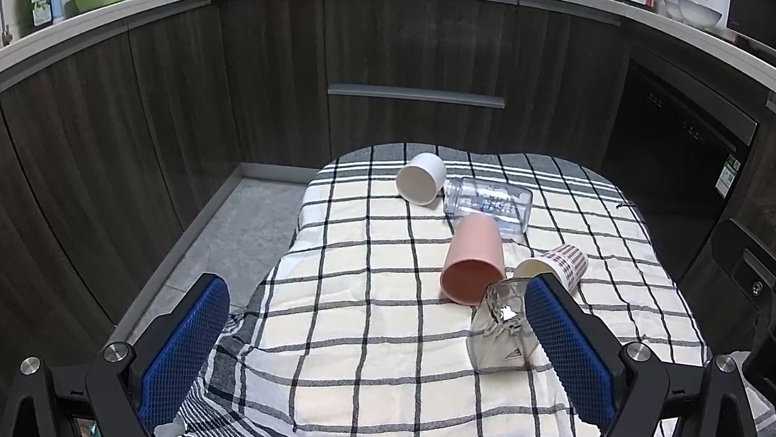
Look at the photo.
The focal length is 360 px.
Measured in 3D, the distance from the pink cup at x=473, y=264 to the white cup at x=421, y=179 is 18.8 cm.
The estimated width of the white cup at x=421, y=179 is 8.3 cm.
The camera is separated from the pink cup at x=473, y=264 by 38.4 cm.
